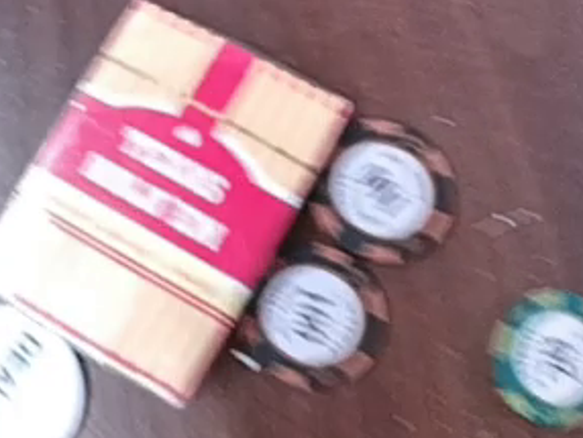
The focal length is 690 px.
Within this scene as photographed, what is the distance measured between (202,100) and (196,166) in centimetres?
1.8

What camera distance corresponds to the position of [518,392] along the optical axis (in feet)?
0.620

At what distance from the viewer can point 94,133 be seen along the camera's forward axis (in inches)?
6.85

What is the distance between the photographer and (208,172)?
0.175 meters

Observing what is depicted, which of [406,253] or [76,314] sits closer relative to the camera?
[76,314]

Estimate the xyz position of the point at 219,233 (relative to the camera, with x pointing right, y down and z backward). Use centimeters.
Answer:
(-1.8, 0.4, -17.4)

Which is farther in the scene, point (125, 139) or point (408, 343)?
point (408, 343)

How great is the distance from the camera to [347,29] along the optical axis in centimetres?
20.6

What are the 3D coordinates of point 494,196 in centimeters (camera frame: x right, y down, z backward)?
(6.1, -0.7, -20.2)

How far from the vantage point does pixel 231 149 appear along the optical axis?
177mm

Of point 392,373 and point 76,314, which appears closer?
point 76,314

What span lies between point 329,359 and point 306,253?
3.0 cm

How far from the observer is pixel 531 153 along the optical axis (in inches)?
8.07

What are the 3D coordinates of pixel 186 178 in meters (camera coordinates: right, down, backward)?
(-0.027, -0.010, -0.175)

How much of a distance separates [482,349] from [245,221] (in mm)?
80

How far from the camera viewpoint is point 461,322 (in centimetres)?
19.7

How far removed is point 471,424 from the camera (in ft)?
0.633

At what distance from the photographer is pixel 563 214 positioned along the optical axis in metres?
0.203

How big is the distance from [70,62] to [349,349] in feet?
0.387

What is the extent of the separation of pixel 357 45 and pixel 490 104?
45 mm

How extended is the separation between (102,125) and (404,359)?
106mm
